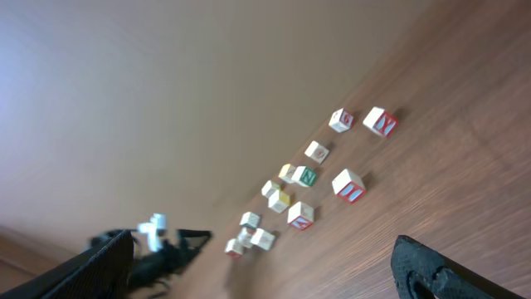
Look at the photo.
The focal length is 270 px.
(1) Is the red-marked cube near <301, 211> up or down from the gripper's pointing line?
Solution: Down
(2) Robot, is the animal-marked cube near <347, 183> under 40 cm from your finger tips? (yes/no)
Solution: Yes
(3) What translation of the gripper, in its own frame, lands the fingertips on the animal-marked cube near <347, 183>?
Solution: Right 11.0 cm, down 11.7 cm, forward 23.3 cm
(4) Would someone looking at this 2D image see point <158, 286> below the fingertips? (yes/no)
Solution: Yes
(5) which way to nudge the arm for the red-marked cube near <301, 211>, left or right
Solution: Right
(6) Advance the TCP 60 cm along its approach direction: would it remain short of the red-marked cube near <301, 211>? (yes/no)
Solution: No
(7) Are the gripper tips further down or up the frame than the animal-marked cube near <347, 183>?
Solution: Down
